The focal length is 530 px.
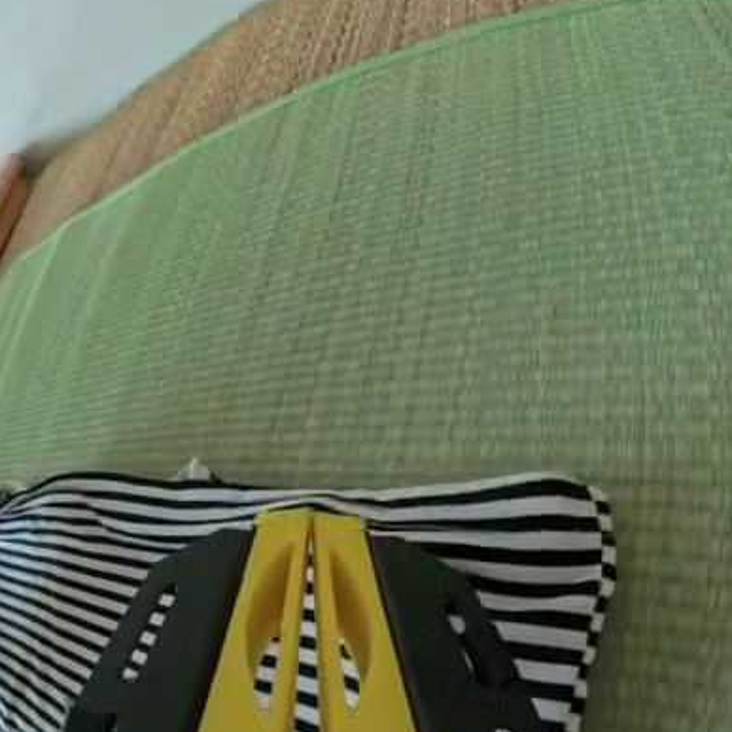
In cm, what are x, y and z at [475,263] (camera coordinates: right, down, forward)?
(6.1, -5.8, 29.8)

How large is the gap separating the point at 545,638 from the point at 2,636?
422 millimetres

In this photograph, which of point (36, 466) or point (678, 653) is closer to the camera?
point (678, 653)

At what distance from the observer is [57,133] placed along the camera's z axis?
0.983 metres

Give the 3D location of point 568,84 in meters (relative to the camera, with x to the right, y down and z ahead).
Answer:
(0.137, -0.198, 0.338)

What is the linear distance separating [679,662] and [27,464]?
1.809ft

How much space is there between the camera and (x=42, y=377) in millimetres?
532

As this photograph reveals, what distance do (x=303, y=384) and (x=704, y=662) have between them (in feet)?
0.812

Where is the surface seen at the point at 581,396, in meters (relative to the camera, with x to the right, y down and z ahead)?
(0.095, 0.009, 0.227)

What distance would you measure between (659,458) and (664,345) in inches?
2.10

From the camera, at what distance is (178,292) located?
17.64 inches

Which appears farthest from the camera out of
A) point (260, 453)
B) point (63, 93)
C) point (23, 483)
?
point (63, 93)

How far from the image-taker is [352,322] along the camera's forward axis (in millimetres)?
322

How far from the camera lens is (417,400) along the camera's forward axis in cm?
27.0

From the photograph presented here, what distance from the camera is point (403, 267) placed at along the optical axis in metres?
0.324

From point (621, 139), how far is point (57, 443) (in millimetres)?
505

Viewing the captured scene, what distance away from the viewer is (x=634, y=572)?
0.178m

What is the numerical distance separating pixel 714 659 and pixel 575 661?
52 millimetres

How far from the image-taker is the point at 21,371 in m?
0.577

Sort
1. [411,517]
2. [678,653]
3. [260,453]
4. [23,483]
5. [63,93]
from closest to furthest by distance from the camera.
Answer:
1. [678,653]
2. [411,517]
3. [260,453]
4. [23,483]
5. [63,93]

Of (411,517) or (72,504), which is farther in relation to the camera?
(72,504)

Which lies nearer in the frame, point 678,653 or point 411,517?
point 678,653

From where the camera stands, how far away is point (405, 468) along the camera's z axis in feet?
0.828
